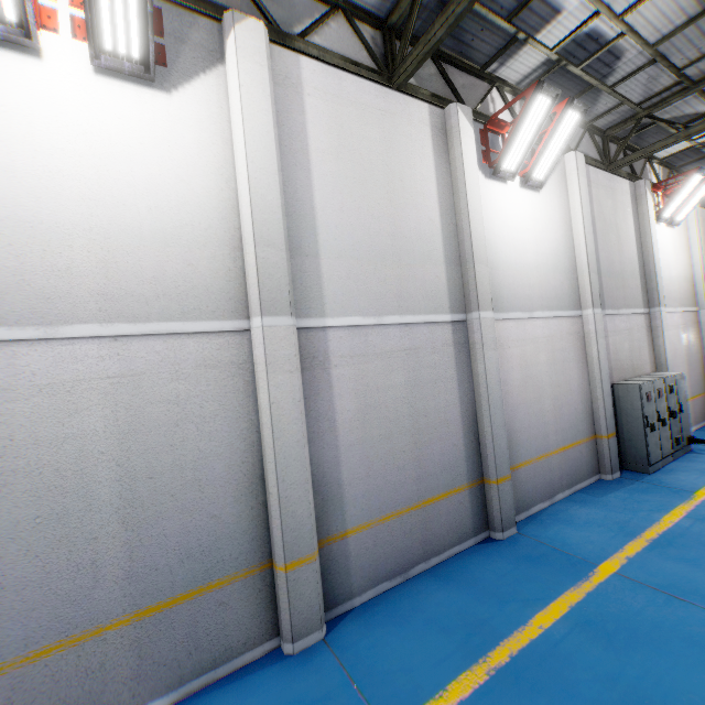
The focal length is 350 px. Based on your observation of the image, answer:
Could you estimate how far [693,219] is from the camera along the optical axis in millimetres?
12625

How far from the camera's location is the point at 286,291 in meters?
4.55

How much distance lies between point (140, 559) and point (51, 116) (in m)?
4.70

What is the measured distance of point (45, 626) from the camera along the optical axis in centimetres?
334

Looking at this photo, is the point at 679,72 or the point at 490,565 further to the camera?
the point at 679,72

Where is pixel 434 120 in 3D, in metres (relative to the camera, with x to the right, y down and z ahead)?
(1.51, -4.27, 6.48)

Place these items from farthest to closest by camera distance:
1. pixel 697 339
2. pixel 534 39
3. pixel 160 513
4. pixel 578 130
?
pixel 697 339, pixel 578 130, pixel 534 39, pixel 160 513

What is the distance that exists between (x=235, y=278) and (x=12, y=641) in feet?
13.5

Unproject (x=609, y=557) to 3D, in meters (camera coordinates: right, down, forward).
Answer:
(4.03, 3.22, 5.52)

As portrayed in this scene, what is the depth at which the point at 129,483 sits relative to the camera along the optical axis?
375cm

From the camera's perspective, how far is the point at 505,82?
7668 millimetres

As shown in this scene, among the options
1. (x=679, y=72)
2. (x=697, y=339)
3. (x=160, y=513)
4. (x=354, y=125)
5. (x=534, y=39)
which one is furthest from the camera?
(x=697, y=339)

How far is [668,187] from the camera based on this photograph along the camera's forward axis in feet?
40.2

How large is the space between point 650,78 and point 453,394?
28.8 feet

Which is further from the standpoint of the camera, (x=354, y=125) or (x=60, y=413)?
(x=354, y=125)

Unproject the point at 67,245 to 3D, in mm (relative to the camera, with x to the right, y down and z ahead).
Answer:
(-2922, -1102, 3617)

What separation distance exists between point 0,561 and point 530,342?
334 inches

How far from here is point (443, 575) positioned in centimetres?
550

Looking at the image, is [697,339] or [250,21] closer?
[250,21]

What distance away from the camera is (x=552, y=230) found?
824cm

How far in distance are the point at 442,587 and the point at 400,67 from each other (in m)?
8.18

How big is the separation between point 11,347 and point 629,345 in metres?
12.8

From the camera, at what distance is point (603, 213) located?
9.58m
